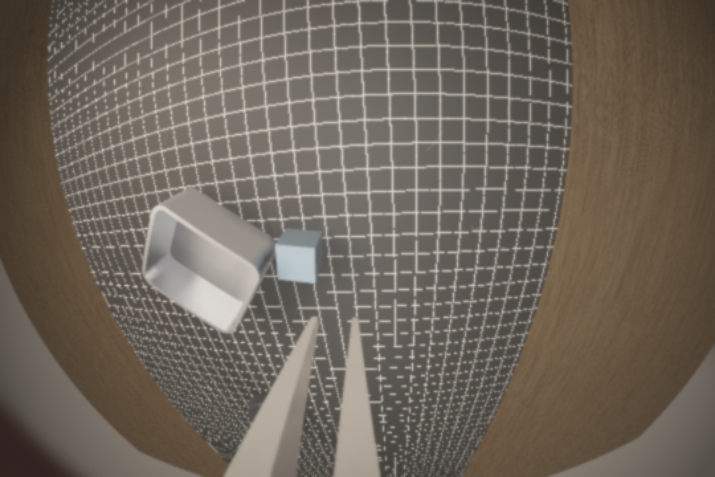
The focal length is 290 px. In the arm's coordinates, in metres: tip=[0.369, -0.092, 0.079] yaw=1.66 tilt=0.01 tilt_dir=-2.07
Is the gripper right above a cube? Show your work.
Cube: pixel (299, 255)
Going straight down, the gripper lands at: (356, 214)
Error right in the picture ≈ -0.042 m
Error up in the picture ≈ -0.021 m
Picture right, in the arm's axes = (cos(yaw), sin(yaw)) = (cos(1.66), sin(1.66)) = (-0.089, 0.996)
Picture up, in the arm's axes = (-sin(yaw), cos(yaw)) = (-0.996, -0.089)
Move = error right × picture right + error up × picture up = -0.042 × (-0.089, 0.996) + (-0.021) × (-0.996, -0.089) = (0.025, -0.040) m
Goal = tip + move = (0.369, -0.092) + (0.025, -0.040) = (0.394, -0.132) m
Distance to move = √(0.025² + (-0.040)²) = 0.047 m
Lined up (within 0.02 m)? 0.047 ≥ 0.02, so no
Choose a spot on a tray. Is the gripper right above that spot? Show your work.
Tray: pixel (201, 263)
Going straight down, the gripper lands at: (356, 214)
Error right in the picture ≈ -0.161 m
Error up in the picture ≈ -0.049 m
Picture right, in the arm's axes = (cos(yaw), sin(yaw)) = (cos(1.66), sin(1.66)) = (-0.089, 0.996)
Picture up, in the arm's axes = (-sin(yaw), cos(yaw)) = (-0.996, -0.089)
Move = error right × picture right + error up × picture up = -0.161 × (-0.089, 0.996) + (-0.049) × (-0.996, -0.089) = (0.063, -0.156) m
Goal = tip + move = (0.369, -0.092) + (0.063, -0.156) = (0.432, -0.248) m
Distance to move = √(0.063² + (-0.156)²) = 0.168 m
Lined up (within 0.02 m)? 0.168 ≥ 0.02, so no
